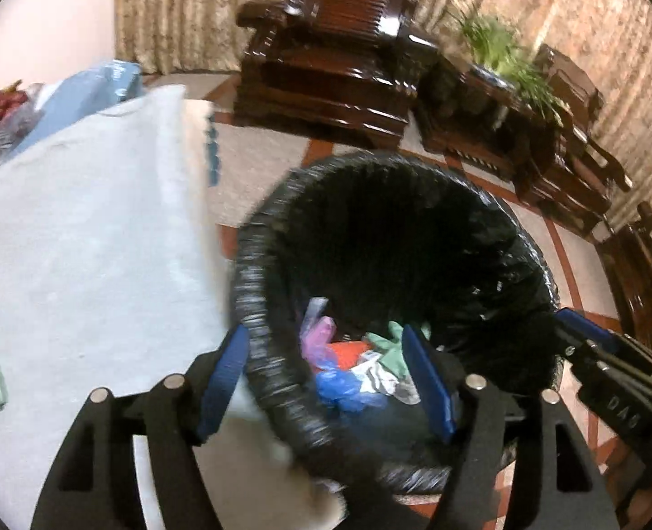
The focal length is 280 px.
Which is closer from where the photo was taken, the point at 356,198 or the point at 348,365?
the point at 356,198

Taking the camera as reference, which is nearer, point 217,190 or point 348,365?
point 348,365

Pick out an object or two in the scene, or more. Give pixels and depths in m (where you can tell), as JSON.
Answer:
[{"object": "pale cloth-covered worktop", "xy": [75, 234]}, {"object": "black-lined trash bin", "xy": [251, 288], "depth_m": 0.177}]

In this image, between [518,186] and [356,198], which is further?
[518,186]

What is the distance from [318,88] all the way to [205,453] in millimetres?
1211

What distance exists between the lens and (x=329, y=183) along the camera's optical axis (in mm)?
261

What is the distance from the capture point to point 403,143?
4.379 ft

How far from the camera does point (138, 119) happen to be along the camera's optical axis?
0.283 metres

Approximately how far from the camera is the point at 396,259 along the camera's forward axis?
37.2 centimetres

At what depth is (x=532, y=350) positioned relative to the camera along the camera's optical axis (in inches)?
9.37

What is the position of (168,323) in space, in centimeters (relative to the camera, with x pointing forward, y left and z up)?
(17.1, 11.2, -4.2)

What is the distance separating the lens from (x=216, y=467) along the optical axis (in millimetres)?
132

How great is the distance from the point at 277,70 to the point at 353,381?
3.792 ft

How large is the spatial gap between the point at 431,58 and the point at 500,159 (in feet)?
2.753

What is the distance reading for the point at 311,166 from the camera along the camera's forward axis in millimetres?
252

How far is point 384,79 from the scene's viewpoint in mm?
949

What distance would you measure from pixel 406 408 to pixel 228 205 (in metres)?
0.821

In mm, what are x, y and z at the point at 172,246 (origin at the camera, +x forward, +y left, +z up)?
(192, 119, 14)
